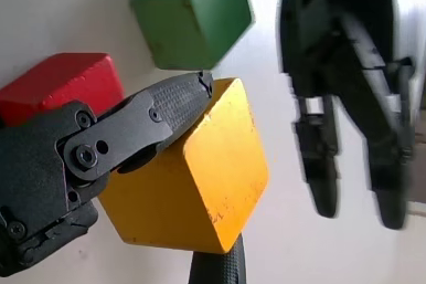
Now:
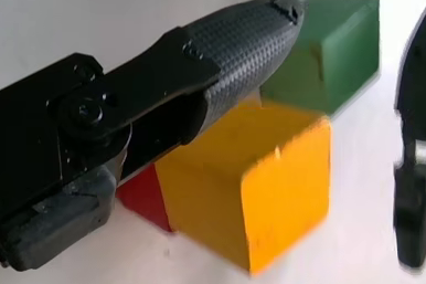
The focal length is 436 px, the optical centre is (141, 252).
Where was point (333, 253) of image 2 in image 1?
[258, 209]
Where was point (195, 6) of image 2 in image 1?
out of view
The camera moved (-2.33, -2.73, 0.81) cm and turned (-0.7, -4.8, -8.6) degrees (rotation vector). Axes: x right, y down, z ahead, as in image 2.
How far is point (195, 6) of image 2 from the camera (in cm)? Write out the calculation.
Match in image 1: out of view, so can't triangulate
Estimated depth ≈ 20.7 cm
